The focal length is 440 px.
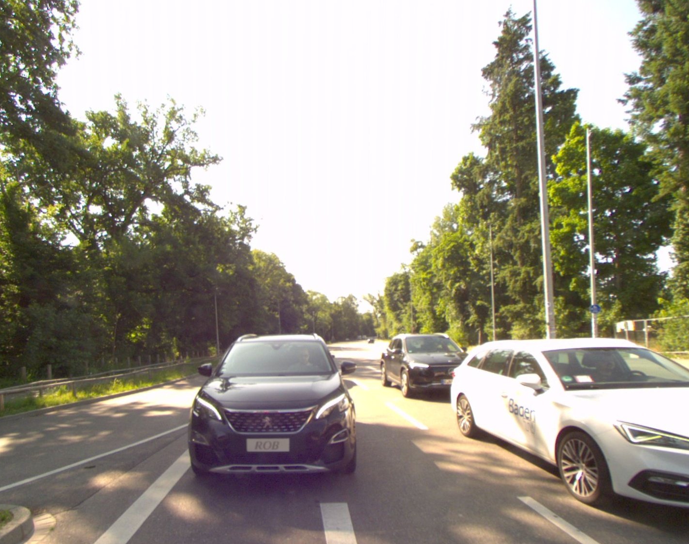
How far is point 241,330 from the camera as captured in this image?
62.5m

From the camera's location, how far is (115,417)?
9.72m

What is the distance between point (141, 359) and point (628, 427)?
28.8m

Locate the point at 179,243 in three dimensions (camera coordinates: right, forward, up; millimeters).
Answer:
(-12109, 31142, 1969)

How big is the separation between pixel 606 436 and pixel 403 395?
24.4 feet

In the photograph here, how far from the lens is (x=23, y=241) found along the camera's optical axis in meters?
20.6

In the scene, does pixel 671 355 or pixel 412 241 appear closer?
pixel 671 355

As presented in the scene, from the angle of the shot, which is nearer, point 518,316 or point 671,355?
point 671,355

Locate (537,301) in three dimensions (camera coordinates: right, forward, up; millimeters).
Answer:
(15696, 39282, -2803)

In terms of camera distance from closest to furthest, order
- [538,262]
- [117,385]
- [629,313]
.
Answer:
[117,385]
[629,313]
[538,262]

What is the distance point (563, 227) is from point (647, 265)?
5.81 metres

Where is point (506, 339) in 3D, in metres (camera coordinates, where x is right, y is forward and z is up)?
(15.91, 46.28, -7.07)

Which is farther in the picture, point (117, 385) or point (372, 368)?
point (372, 368)

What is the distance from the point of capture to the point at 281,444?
401cm

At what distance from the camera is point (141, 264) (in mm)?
27906

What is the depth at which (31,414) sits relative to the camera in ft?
33.0

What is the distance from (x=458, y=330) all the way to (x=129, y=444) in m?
50.2

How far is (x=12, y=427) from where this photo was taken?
8.87m

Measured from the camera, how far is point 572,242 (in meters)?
33.9

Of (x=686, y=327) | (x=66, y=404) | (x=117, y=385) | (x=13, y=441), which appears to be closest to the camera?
(x=13, y=441)

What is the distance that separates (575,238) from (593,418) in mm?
32936

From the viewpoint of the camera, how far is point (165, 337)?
3991 centimetres

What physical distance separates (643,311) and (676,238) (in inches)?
258
